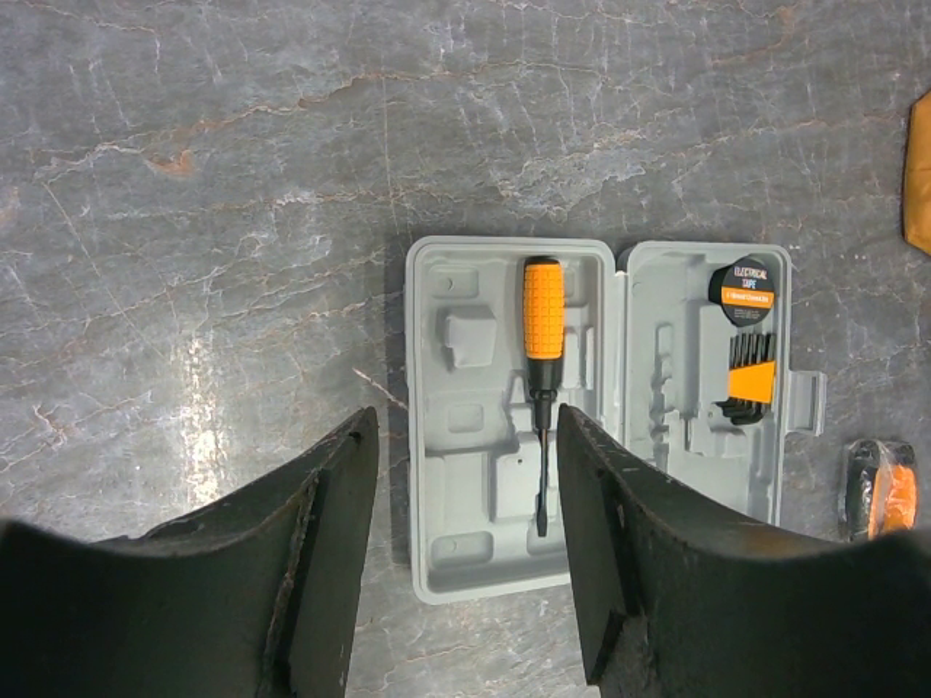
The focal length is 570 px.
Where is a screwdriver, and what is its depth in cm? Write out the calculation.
Position in the image: (544, 291)
Endpoints: (544, 258), (544, 535)
Size in pixels = 535 - 258 = 277 px
Real size: about 16.2 cm
Depth = focal length * real size / size in pixels = 570 * 16.2 / 277 = 33.3 cm
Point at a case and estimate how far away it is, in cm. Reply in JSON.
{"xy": [648, 342], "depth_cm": 35.9}
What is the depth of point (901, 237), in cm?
42.2
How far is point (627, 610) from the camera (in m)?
0.08
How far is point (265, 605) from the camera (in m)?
0.07
